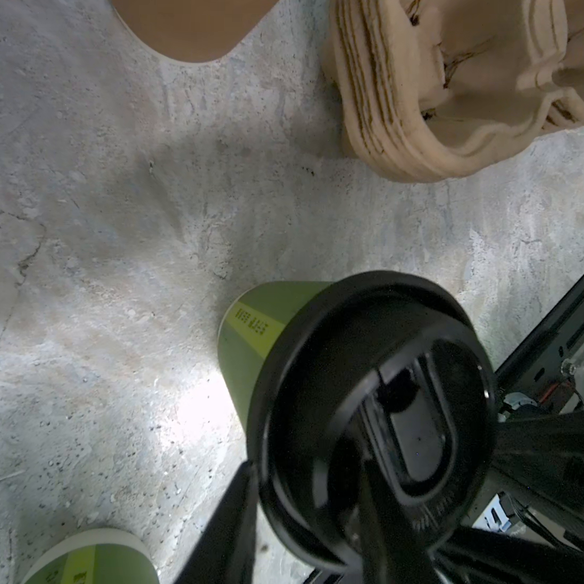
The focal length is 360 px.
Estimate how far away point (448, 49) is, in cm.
20.2
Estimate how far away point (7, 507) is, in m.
0.16
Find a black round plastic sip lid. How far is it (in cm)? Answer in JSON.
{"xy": [375, 381], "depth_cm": 8.9}
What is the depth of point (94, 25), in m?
0.16
